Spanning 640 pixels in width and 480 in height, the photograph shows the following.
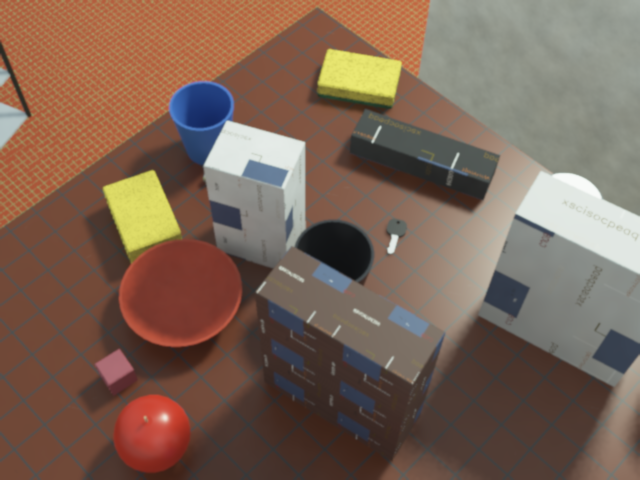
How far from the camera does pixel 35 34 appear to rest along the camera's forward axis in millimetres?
2082

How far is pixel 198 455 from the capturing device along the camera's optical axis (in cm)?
88.3

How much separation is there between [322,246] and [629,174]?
0.689 m

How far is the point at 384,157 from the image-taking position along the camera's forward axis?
3.505ft

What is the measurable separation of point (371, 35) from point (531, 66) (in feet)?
2.424

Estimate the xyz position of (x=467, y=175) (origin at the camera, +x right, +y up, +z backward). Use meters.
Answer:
(0.176, 0.077, -1.030)

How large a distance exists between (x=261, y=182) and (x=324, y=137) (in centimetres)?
26.3

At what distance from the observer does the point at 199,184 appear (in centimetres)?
106.3

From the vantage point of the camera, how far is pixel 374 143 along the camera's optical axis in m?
1.055

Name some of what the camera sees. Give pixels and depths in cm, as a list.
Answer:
- sponge (359,79): 112.4 cm
- key (395,232): 102.5 cm

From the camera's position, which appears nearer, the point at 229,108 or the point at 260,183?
the point at 260,183

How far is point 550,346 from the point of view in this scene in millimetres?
937

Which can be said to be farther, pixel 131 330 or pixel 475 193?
pixel 475 193

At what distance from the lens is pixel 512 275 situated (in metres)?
0.875

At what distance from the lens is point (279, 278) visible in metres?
0.763

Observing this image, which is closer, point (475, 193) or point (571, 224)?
point (571, 224)

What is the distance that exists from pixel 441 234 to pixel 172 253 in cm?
31.7

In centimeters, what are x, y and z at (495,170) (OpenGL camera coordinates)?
(21.7, 8.6, -106.6)
